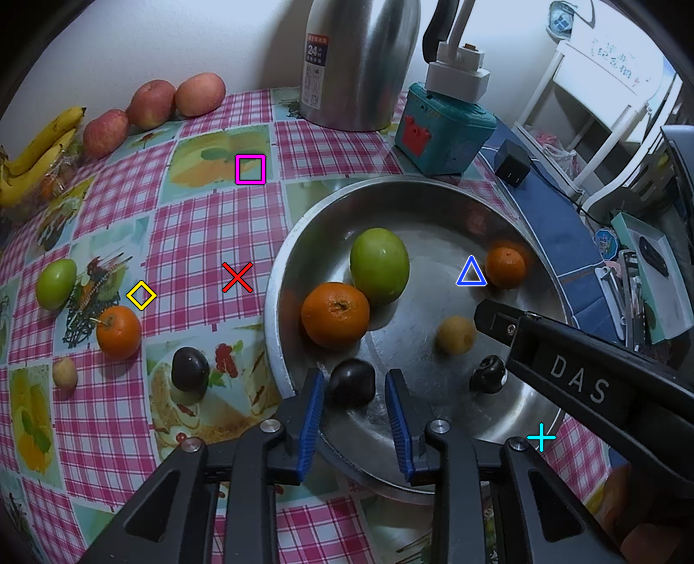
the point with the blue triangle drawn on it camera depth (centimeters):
21
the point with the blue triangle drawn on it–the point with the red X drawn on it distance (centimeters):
19
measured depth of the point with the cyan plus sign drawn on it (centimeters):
13
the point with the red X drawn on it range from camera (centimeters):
18
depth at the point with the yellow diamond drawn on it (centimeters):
16
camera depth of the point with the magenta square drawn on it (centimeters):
22
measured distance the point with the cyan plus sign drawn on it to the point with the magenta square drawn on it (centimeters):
33
